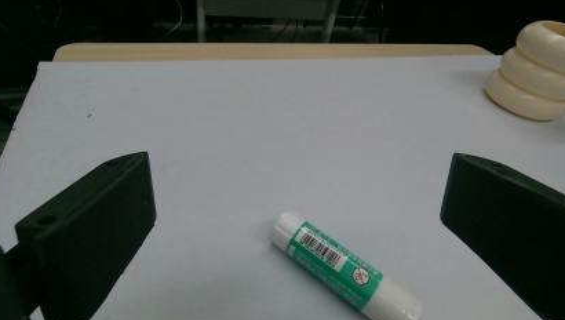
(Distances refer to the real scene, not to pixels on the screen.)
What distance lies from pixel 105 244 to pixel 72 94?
0.295m

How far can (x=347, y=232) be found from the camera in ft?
0.751

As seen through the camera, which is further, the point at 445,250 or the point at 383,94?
the point at 383,94

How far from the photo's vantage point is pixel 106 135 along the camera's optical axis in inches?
10.26

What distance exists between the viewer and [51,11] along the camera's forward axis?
135.1 cm

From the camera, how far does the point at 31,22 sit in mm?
1177

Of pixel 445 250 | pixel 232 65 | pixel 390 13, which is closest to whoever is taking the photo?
pixel 445 250

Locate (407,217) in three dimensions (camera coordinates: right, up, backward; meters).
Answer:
(0.103, -0.047, -0.249)

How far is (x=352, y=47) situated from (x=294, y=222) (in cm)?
43.2

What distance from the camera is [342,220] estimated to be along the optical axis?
0.776 ft

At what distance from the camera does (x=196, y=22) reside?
153.1 centimetres

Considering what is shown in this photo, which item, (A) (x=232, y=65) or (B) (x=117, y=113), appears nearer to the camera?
(B) (x=117, y=113)

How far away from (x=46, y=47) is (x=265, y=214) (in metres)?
1.493

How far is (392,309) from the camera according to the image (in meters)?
0.173

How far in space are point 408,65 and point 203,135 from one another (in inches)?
14.08

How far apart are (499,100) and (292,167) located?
13.02 inches

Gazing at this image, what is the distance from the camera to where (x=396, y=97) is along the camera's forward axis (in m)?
0.393

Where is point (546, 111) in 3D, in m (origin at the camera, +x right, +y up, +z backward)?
(0.338, 0.063, -0.385)

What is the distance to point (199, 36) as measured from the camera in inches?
60.67

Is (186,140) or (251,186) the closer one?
(251,186)

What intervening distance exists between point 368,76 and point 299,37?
66.48 inches

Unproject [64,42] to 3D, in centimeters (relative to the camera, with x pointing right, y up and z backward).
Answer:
(-100.9, 54.4, -135.7)

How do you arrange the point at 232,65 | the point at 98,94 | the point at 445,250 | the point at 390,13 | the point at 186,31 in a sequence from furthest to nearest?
the point at 390,13, the point at 186,31, the point at 232,65, the point at 98,94, the point at 445,250
